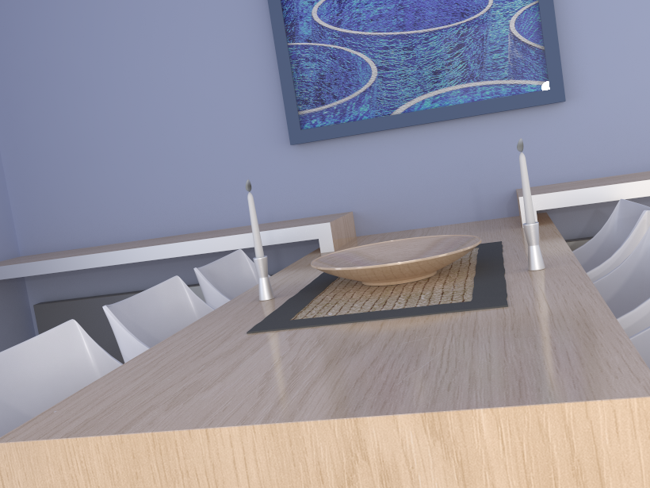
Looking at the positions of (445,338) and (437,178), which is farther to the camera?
(437,178)

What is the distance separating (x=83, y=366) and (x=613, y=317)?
4.03 ft

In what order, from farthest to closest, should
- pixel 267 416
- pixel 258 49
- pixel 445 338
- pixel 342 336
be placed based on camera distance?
pixel 258 49 → pixel 342 336 → pixel 445 338 → pixel 267 416

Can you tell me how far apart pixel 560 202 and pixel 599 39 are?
2.74 feet

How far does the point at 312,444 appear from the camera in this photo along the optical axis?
1.01 meters

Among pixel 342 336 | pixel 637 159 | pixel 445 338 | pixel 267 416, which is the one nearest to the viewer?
pixel 267 416

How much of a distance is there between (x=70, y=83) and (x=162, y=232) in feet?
2.91

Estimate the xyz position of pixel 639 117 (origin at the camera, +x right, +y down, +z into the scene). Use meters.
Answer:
(1.36, -0.55, 2.97)

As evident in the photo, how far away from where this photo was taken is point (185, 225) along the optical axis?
11.7 feet

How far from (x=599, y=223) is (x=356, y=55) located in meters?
1.33

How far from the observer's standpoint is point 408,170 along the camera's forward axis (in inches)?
128

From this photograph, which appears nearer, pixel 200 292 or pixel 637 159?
pixel 637 159

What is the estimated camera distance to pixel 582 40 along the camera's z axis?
2.99m

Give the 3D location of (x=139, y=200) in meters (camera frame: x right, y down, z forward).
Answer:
(-0.94, -0.22, 3.60)

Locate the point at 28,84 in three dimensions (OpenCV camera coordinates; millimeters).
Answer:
(-1523, -819, 3659)

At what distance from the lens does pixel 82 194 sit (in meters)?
3.67

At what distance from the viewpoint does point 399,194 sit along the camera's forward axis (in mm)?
3276

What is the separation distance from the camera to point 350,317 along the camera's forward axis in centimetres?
161

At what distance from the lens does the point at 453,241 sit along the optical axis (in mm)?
2128

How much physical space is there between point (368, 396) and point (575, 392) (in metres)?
0.30

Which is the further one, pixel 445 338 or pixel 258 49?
pixel 258 49

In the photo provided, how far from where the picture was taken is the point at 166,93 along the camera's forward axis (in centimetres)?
348

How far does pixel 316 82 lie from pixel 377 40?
338 mm
